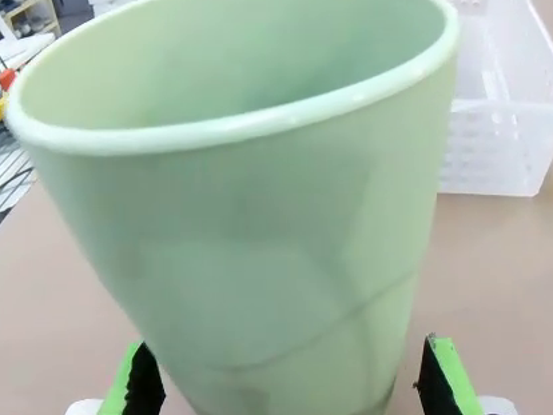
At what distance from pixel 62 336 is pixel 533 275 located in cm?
25.1

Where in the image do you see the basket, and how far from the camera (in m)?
[488,74], 0.402 m

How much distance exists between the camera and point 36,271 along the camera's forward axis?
281 mm

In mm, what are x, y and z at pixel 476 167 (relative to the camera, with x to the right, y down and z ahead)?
(113, -23, 260)

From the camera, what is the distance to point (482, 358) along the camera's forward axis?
196 millimetres

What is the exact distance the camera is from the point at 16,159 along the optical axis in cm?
70.7

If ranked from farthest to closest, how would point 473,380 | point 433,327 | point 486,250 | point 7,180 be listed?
point 7,180 → point 486,250 → point 433,327 → point 473,380

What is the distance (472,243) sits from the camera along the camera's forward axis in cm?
25.1

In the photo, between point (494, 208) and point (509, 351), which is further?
point (494, 208)

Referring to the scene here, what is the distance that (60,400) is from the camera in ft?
0.678

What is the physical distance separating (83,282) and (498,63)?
1.270 ft

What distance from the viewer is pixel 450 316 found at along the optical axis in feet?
0.710

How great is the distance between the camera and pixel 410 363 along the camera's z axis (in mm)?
200

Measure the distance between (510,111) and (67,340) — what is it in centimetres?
25.8

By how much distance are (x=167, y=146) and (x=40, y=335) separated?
0.230 m

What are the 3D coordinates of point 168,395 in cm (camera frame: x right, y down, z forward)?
(-4.9, 8.5, 20.4)

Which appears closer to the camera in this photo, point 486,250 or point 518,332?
point 518,332

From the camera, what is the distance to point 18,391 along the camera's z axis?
21.2 centimetres
